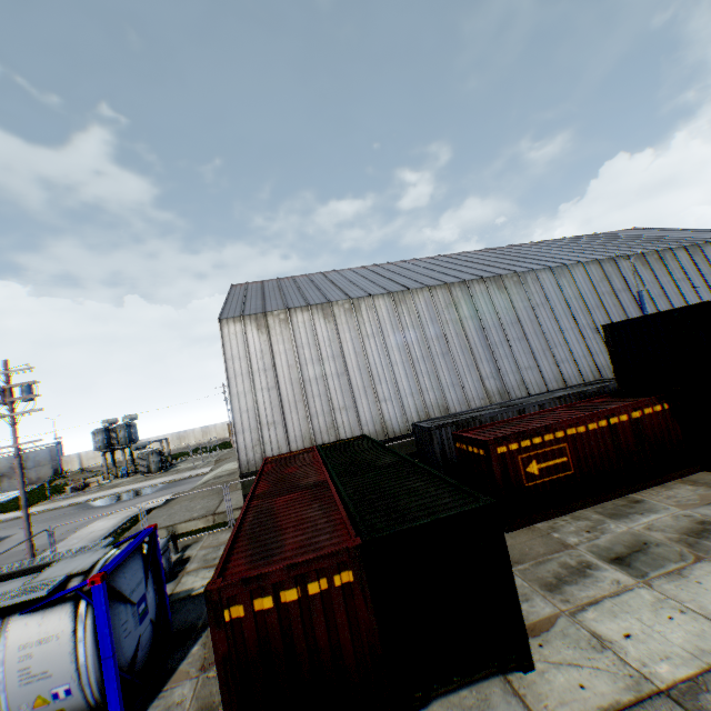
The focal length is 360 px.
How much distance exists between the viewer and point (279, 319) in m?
23.2

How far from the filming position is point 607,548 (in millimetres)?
9570

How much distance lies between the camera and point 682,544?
9062 mm

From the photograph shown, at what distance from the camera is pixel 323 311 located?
78.0 feet

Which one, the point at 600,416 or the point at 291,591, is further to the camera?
the point at 600,416

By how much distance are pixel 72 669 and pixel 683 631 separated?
11.4 metres

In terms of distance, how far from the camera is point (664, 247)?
29.9 meters

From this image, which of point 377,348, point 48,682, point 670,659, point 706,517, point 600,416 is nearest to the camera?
point 670,659

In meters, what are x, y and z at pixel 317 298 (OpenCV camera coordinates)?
(-2.74, -4.08, 25.38)

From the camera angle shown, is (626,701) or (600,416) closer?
(626,701)

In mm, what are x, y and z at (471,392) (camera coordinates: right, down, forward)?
(7567, 2426, 23172)

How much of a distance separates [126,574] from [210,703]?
3.19 m

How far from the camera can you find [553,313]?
2592 cm

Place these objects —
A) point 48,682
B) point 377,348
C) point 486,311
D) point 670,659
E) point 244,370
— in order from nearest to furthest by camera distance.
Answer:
point 670,659 → point 48,682 → point 244,370 → point 377,348 → point 486,311

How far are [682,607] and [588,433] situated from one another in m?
5.98

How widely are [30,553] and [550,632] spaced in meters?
20.3

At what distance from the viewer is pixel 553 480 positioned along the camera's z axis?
12.0 meters

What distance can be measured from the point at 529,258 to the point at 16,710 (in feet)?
119

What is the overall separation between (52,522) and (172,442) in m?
35.7

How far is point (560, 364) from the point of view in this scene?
24.7 meters

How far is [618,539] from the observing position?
987cm

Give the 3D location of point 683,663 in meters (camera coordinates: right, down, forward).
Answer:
(5.51, 5.17, 5.96)
